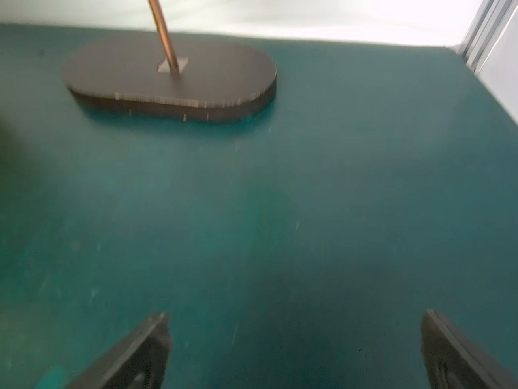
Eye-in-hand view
What's the approach distance from the fingertips to the metal stand @ (x=169, y=78)?

0.226 m.

which way in the cam pic up or down so the jaws face the metal stand @ (x=169, y=78)

Up.

What's the horizontal offset of the metal stand @ (x=169, y=78) from the tool tip in this view?

0.125 m left.

